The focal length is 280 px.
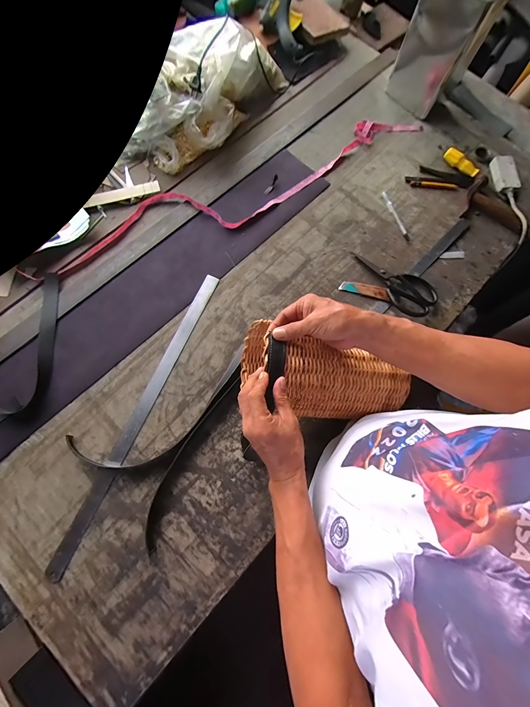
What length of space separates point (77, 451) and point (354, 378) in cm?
52.2

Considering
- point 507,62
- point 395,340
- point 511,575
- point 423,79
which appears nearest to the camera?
point 511,575

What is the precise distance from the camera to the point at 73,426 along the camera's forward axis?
55.4 cm

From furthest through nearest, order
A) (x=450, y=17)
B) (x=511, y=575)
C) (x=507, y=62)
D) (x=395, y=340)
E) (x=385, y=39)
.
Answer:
(x=507, y=62) > (x=385, y=39) > (x=450, y=17) > (x=395, y=340) > (x=511, y=575)

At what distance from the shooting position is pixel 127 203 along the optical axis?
0.686 meters

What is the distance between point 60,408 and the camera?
0.563 m

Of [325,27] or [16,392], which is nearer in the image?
[16,392]

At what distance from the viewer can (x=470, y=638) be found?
155 millimetres

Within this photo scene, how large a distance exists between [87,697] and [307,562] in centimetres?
49.0

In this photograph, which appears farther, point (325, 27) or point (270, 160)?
point (325, 27)

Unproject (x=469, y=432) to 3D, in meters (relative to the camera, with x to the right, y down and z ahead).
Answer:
(0.188, 0.073, 0.257)

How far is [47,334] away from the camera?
1.901ft

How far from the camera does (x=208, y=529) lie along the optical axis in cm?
51.1

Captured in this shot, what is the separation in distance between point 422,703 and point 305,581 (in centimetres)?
15.2

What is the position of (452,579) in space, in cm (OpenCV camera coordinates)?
(11.8, 14.3, 17.7)

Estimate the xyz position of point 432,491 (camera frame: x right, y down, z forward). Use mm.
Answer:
(138, 114, 230)

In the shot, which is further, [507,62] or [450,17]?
[507,62]

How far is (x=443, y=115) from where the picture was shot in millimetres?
799

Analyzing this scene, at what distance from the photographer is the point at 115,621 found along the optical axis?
475mm

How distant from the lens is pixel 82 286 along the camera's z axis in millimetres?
626

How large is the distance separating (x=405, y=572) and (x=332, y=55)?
1211 millimetres

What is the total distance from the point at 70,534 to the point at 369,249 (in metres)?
0.854

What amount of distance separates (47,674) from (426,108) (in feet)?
4.847
